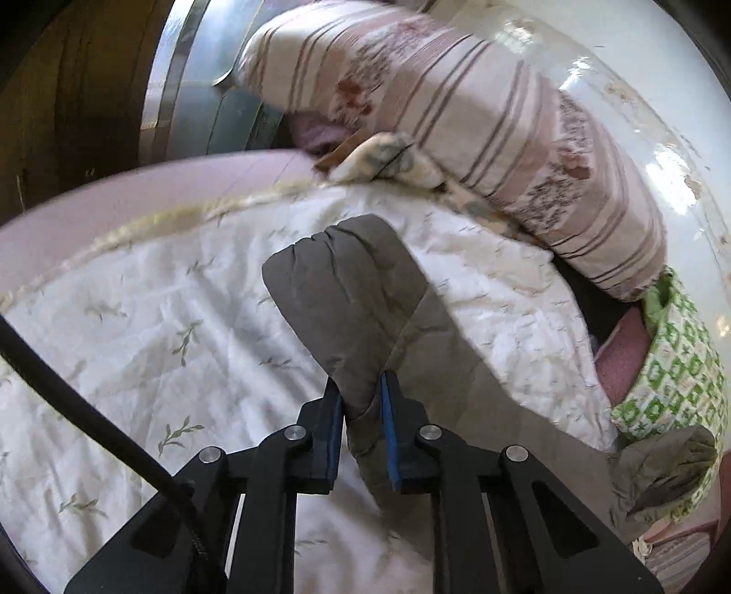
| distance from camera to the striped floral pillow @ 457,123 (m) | 0.272 |
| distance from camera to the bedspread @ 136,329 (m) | 0.109 |
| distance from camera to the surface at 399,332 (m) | 0.156 |
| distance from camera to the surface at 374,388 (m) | 0.132 |
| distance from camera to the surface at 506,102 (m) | 0.252 |
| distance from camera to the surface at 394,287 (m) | 0.165 |
